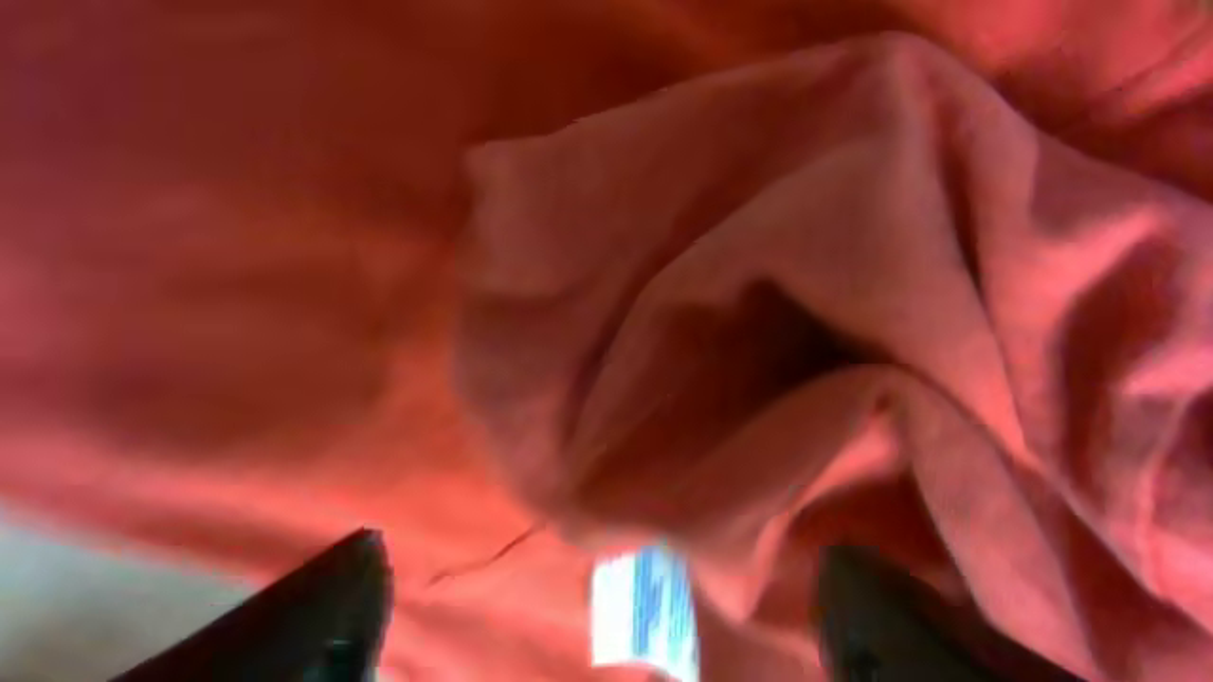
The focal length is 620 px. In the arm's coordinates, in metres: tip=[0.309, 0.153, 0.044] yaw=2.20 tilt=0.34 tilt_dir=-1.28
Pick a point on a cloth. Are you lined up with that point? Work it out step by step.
Cloth: pixel (759, 285)
Spot straight below the gripper: (653, 461)
Error right in the picture: about 0.018 m
Error up in the picture: about 0.038 m
Picture right, in the arm's axes = (cos(yaw), sin(yaw)) = (cos(2.20), sin(2.20)) = (-0.589, 0.808)
Picture up, in the arm's axes = (-sin(yaw), cos(yaw)) = (-0.808, -0.589)
Move = error right * picture right + error up * picture up = 0.018 * (-0.589, 0.808) + 0.038 * (-0.808, -0.589) = (-0.041, -0.008) m
Target = tip + move = (0.309, 0.153) + (-0.041, -0.008) = (0.268, 0.145) m
Length of the move = sqrt((-0.041)^2 + (-0.008)^2) = 0.042 m
Lined up (within 0.02 m)? 0.042 >= 0.02, so no
